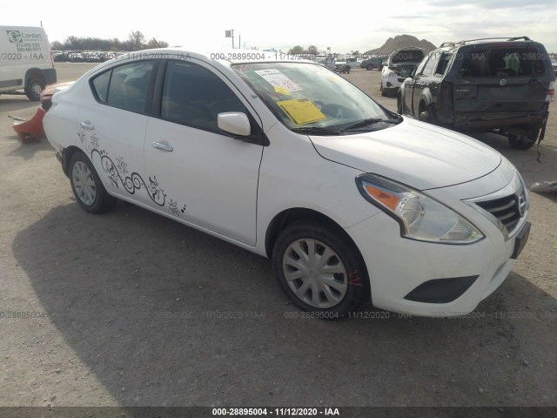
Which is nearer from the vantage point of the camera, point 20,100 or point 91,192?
point 91,192

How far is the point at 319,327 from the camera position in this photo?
283 centimetres

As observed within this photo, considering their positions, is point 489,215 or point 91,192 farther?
point 91,192

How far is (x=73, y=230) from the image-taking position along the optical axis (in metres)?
4.33

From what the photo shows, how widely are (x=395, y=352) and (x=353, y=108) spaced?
1.91m

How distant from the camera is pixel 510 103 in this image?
6656 millimetres

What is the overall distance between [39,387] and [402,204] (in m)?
2.27

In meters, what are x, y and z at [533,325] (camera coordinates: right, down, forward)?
(1.71, 0.78, 2.84)

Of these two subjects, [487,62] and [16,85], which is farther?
[16,85]

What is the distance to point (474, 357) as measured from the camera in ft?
8.43

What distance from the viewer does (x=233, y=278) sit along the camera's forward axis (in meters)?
3.45

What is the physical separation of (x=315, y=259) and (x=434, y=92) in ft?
17.9

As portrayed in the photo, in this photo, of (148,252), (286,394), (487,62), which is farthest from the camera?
(487,62)

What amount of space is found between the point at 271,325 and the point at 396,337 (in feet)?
2.70

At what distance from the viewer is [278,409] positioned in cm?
222

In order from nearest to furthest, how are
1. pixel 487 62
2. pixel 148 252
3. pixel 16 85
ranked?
pixel 148 252
pixel 487 62
pixel 16 85

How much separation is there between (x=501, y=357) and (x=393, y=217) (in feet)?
3.71

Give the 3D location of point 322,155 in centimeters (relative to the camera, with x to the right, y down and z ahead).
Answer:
(27, -33, 264)

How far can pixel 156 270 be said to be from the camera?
11.7ft

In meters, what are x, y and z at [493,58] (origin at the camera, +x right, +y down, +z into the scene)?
(3.39, -2.36, 6.67)

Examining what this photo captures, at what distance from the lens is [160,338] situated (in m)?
2.76

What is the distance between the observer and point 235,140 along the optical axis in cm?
300

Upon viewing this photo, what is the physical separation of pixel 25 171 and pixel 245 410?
18.8 ft
